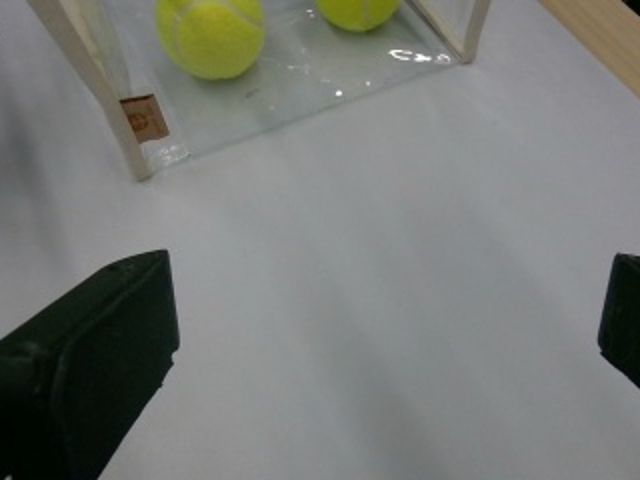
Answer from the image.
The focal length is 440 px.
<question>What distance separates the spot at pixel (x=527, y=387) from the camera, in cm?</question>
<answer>21.6 cm</answer>
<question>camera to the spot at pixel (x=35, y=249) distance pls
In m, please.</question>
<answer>0.257 m</answer>
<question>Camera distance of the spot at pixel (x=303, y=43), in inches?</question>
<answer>12.8 in</answer>
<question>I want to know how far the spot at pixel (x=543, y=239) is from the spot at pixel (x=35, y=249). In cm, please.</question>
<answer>29.6 cm</answer>
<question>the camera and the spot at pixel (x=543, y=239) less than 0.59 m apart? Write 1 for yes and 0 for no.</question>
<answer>1</answer>
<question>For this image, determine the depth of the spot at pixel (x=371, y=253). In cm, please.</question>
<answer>25.1 cm</answer>
